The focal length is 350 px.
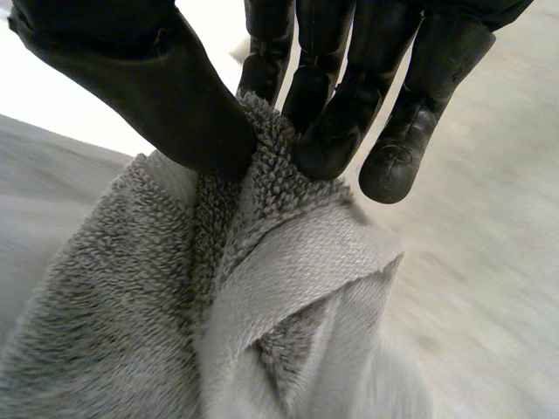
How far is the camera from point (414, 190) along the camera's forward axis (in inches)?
23.65

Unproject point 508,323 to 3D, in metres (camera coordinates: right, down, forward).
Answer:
(0.341, 0.171, 0.499)

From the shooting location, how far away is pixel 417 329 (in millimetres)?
572

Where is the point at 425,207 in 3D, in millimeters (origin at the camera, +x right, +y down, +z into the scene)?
(255, 1, 586)

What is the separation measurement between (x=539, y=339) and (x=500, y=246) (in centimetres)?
13.5

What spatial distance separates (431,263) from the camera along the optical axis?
571 mm

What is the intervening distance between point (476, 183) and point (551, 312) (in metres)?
0.208

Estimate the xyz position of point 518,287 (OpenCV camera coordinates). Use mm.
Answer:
(353, 118, 498)

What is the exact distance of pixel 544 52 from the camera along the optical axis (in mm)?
512

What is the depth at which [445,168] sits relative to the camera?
57.5 cm

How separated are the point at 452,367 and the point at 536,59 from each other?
1.609 feet

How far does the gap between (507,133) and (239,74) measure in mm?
575

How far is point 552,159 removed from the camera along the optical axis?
1.612 ft

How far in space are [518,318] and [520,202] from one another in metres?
0.170

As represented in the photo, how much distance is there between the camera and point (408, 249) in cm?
59.6

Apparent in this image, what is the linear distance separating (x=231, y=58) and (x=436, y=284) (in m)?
0.683

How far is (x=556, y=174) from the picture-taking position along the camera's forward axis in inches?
19.14

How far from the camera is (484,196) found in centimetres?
53.6
